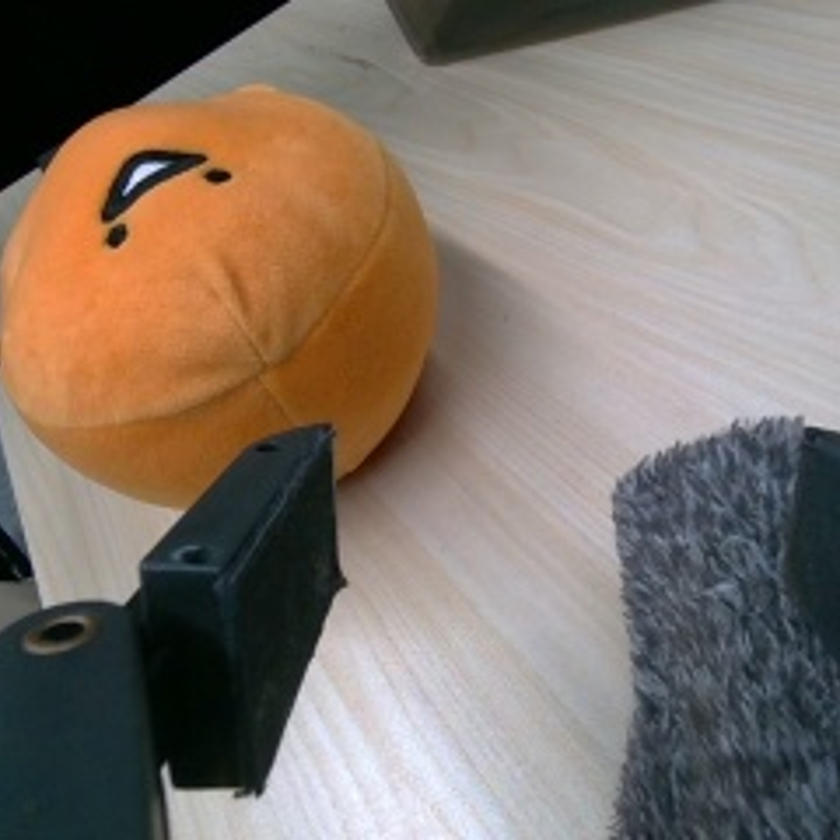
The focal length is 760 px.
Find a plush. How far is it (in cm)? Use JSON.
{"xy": [218, 267], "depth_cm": 16.8}
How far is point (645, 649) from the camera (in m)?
0.160
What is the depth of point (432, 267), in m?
0.213
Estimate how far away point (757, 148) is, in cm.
26.6
